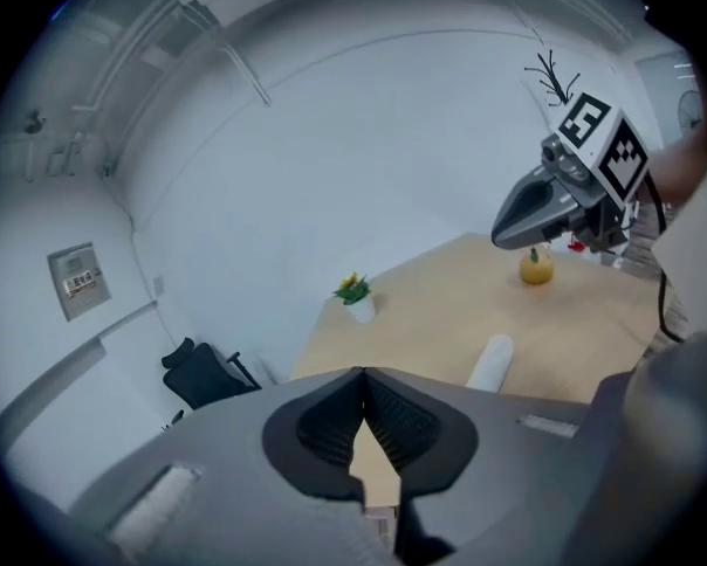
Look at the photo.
depth from camera for point <484, 223> 36.3 in
Point <247, 385> or point <440, 370>, which one's closer? Point <440, 370>
Distance, point <484, 223> to point <457, 382>? 41.6 in
